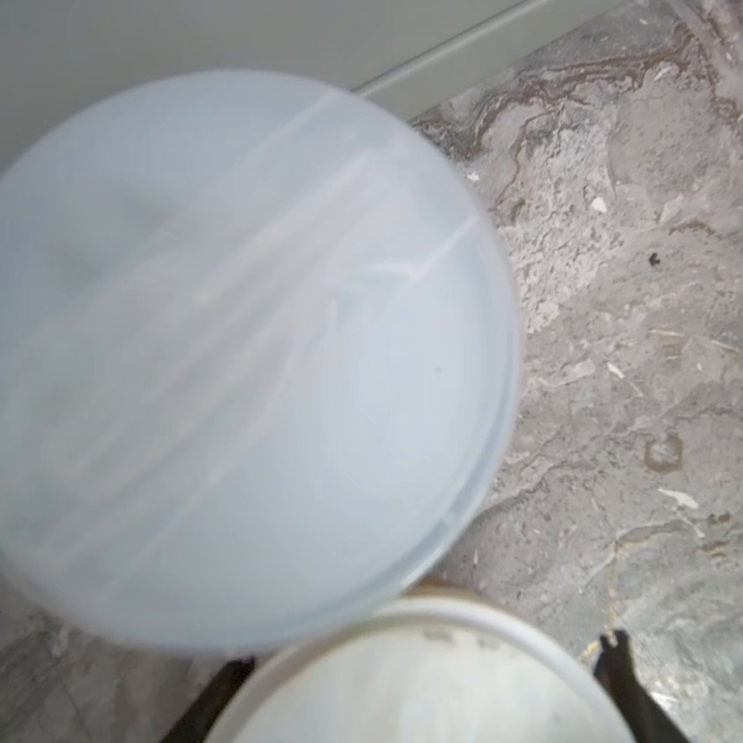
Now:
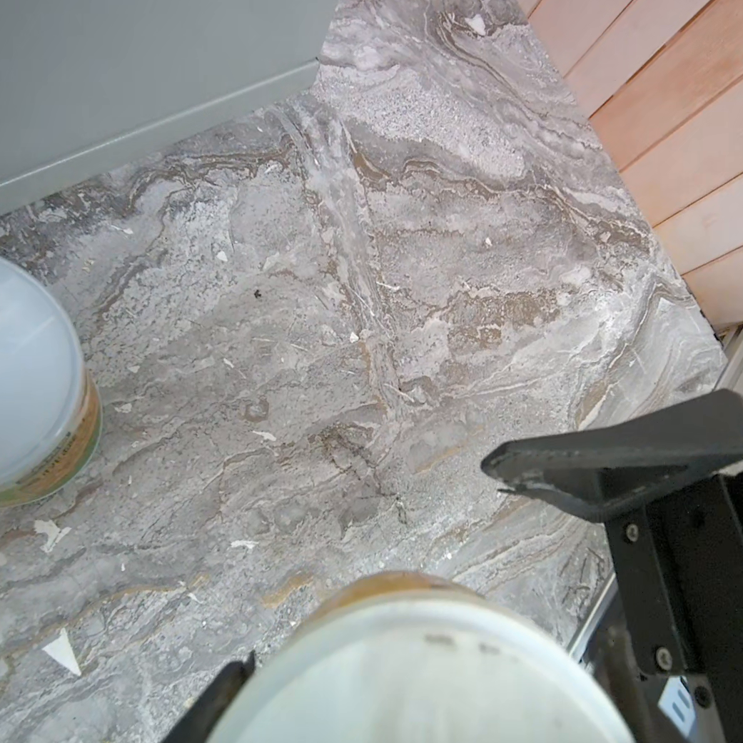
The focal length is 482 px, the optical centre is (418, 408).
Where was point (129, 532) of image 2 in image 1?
hidden
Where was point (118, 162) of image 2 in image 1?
[460, 86]
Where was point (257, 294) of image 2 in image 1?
[653, 260]
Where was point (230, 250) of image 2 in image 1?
[611, 195]
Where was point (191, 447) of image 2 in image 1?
[565, 508]
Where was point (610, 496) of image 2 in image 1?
moved
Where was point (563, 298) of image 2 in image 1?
out of view
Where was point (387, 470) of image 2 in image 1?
out of view
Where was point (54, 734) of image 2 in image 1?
out of view
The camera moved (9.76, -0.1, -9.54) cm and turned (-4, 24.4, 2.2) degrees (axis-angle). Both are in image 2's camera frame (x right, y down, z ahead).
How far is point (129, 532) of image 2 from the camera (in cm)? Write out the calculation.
Match in image 1: hidden, so can't triangulate
Depth ≈ 23.0 cm
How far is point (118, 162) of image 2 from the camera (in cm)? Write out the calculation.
Match in image 1: (460, 86)
Lens distortion: small, but non-square pixels can throw off triangulation
Depth ≈ 25.3 cm
